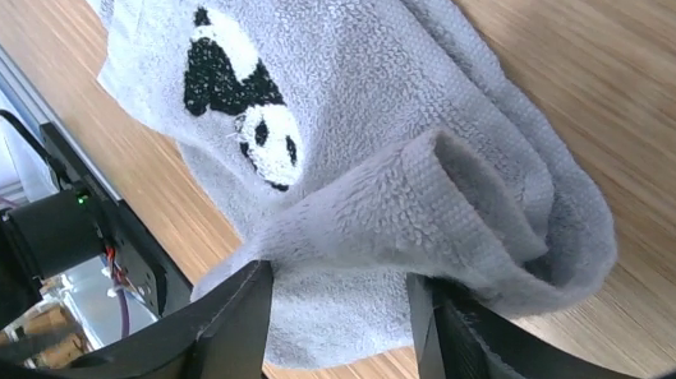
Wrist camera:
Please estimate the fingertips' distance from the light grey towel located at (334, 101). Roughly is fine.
About 5cm straight-line.
